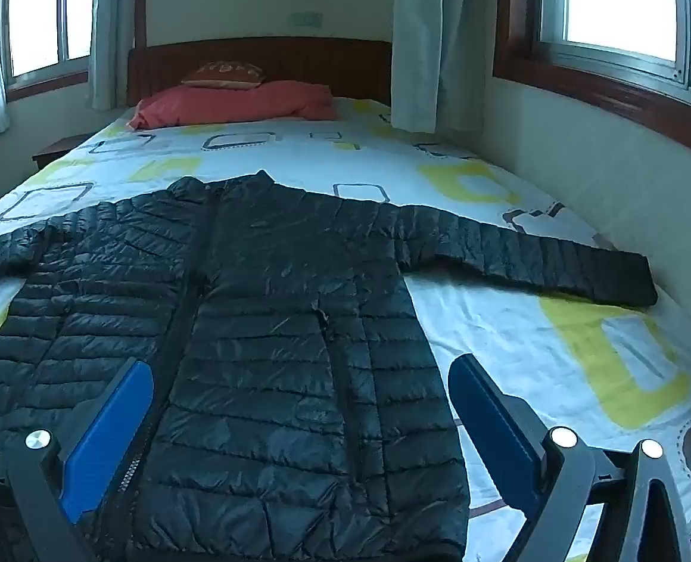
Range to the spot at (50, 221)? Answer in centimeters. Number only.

47

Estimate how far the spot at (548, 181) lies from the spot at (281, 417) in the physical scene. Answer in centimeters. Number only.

85

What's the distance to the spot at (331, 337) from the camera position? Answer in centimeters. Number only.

37

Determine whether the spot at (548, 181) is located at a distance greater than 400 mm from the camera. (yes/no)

Yes

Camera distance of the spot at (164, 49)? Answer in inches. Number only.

59

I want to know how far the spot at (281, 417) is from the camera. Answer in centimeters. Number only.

28

